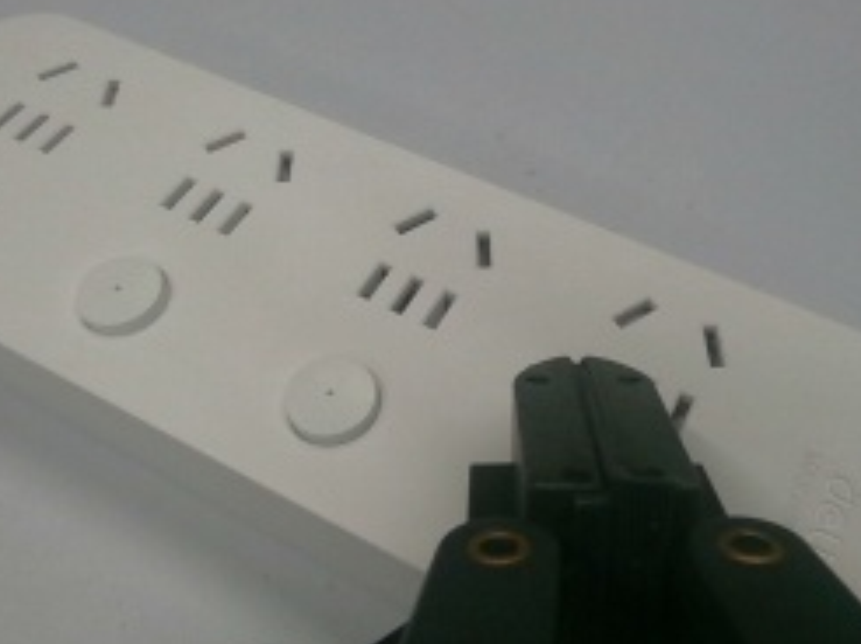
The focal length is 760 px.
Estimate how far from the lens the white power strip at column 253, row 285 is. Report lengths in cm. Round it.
13 cm

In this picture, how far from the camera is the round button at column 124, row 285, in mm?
125 mm

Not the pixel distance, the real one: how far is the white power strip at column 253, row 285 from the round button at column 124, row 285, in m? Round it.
0.02 m

